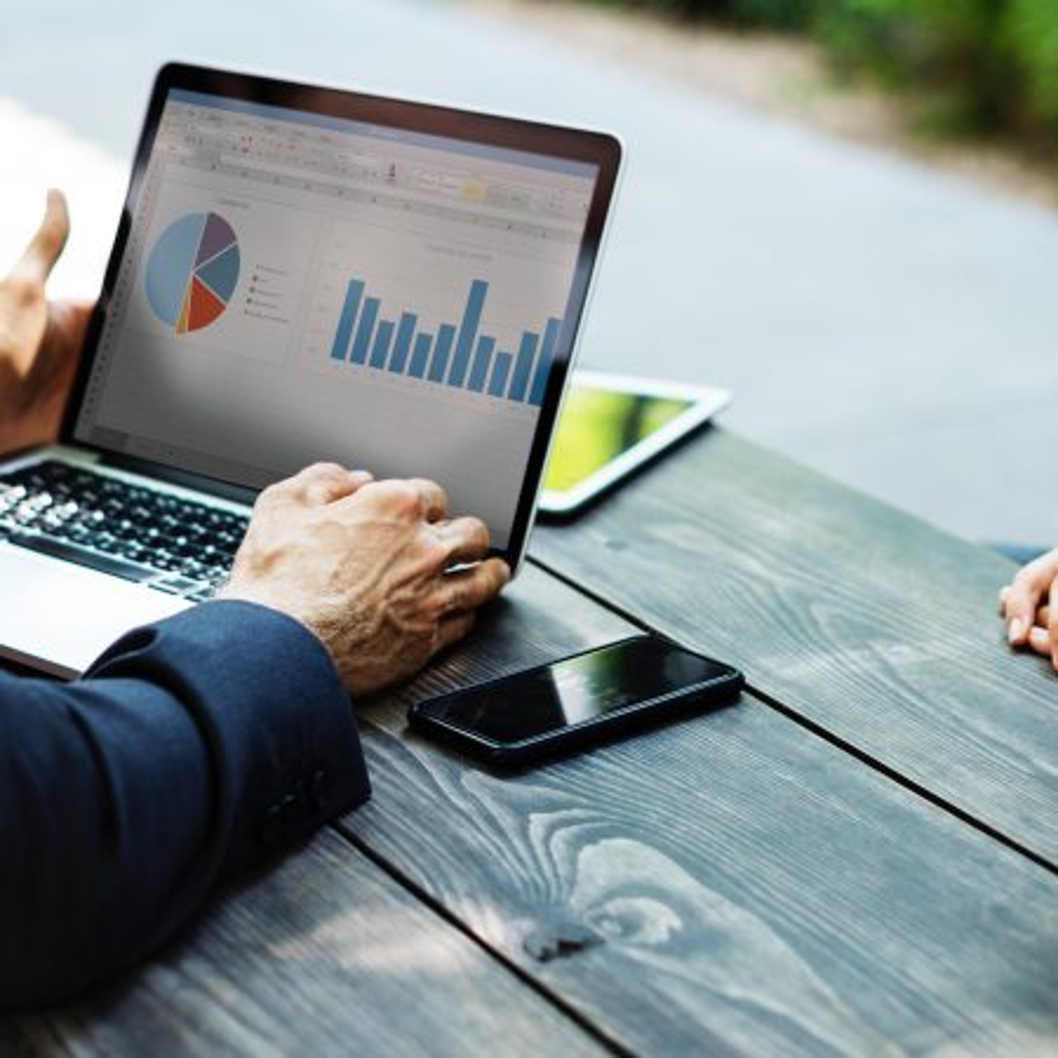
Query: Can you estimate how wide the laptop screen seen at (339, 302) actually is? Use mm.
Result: 239 mm.
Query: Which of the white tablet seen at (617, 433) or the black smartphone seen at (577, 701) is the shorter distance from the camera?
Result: The black smartphone.
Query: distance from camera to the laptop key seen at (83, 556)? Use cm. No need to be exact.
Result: 128 cm.
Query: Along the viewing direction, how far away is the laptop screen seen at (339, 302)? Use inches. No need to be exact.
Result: 52 in.
